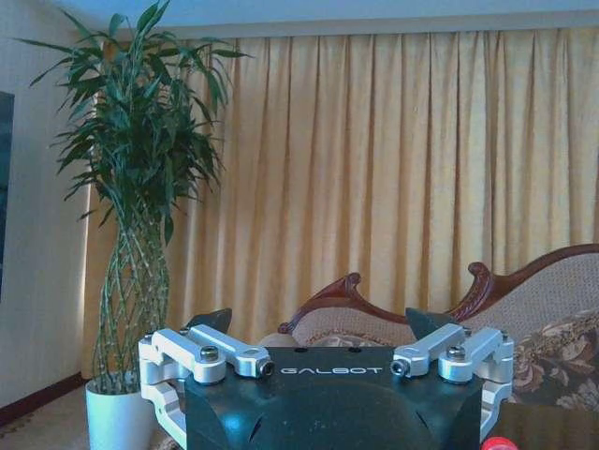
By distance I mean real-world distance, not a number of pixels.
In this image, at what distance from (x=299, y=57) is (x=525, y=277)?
179.9cm

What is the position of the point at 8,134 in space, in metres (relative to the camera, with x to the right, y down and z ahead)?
(-1.314, -0.426, 1.639)

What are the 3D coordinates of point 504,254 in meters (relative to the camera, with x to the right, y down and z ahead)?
(1.180, 0.146, 2.135)

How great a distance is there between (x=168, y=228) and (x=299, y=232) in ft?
2.598

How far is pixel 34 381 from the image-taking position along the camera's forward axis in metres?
2.093

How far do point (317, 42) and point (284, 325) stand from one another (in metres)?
1.757

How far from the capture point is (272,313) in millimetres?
2333

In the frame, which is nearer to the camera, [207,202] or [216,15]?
[216,15]

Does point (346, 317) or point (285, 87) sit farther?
point (285, 87)

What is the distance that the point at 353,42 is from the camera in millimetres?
2304

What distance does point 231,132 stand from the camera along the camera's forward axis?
2.382 m

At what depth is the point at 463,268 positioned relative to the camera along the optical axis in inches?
83.12

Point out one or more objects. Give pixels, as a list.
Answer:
- cap (496, 442)

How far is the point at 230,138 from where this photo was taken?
2.381 metres

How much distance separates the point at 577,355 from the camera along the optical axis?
51.43 inches

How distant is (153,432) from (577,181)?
2.644 m

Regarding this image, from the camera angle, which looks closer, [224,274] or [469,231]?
[469,231]

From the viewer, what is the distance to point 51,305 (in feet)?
7.230
